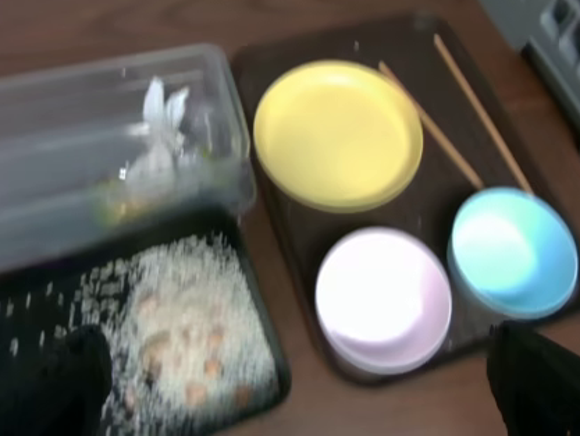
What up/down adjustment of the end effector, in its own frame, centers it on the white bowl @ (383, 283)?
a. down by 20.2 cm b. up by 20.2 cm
a
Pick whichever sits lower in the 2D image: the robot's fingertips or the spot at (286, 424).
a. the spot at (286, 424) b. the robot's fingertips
a
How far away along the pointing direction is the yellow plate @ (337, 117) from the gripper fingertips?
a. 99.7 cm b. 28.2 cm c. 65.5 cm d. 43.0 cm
d
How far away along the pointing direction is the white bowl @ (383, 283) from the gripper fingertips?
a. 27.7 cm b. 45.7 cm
a
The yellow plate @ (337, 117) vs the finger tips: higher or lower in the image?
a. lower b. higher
b
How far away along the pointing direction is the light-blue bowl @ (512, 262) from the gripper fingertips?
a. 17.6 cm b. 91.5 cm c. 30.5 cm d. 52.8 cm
c
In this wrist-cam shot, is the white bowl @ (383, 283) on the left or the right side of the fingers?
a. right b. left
a
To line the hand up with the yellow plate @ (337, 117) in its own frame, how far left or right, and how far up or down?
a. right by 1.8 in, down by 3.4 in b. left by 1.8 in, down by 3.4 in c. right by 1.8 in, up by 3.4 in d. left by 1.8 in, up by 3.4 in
a
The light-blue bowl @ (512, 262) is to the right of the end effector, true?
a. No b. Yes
b
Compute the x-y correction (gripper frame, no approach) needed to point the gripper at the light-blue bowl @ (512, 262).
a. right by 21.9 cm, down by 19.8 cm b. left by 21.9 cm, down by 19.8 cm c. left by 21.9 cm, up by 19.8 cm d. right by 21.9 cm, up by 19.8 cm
a
